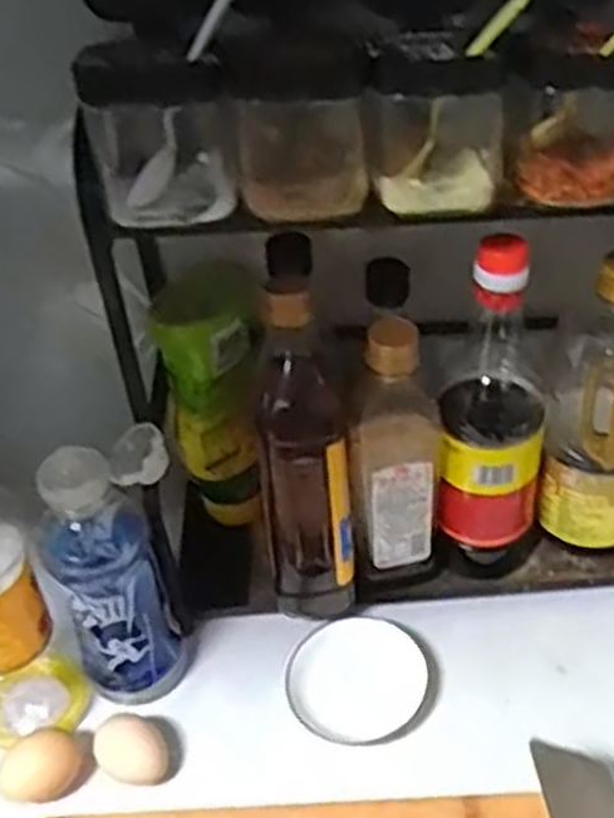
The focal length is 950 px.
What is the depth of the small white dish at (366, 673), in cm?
68.5
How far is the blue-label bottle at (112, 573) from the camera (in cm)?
62.3
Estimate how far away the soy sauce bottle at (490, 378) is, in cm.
67.8
